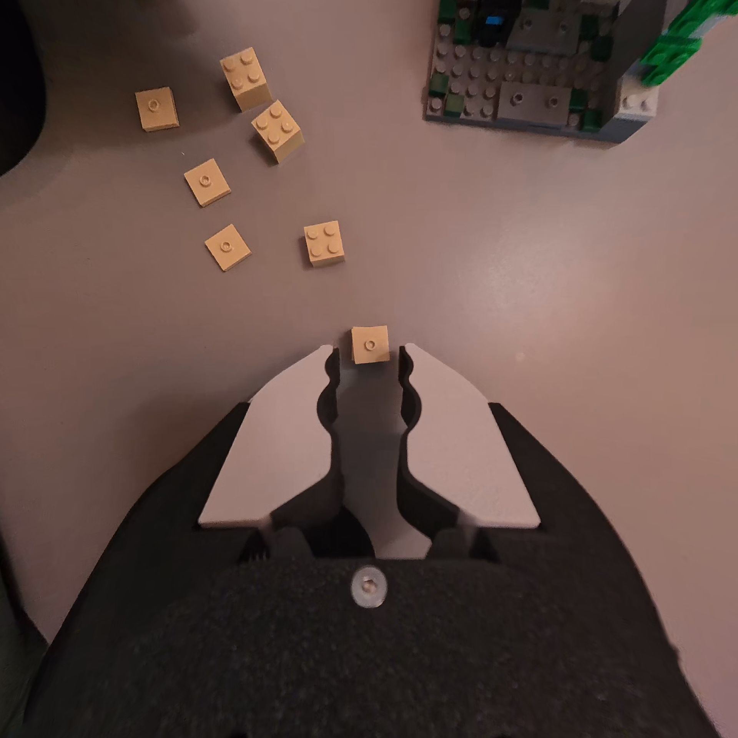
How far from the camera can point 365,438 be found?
0.158 m

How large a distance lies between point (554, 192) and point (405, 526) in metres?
0.182

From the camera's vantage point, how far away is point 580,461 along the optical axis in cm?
15.9

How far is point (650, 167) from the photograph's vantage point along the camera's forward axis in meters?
0.150

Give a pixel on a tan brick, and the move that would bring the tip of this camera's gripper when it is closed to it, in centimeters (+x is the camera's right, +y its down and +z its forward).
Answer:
(370, 344), offset (0.0, -0.3, -0.2)

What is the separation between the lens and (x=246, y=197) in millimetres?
150

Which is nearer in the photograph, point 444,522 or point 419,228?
point 444,522

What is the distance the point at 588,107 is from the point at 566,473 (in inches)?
6.71

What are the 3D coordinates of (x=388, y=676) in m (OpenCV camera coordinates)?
(0.003, 0.040, 0.041)

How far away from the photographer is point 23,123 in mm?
142

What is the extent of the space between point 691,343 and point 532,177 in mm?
115

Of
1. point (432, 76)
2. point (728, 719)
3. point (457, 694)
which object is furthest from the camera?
point (728, 719)

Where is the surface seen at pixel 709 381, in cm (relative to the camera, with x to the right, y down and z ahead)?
(17.2, 0.6, 15.6)

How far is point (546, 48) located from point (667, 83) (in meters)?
0.063

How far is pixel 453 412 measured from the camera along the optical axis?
0.091 meters

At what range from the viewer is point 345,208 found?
15.1 cm

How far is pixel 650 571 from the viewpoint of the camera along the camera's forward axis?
162 mm
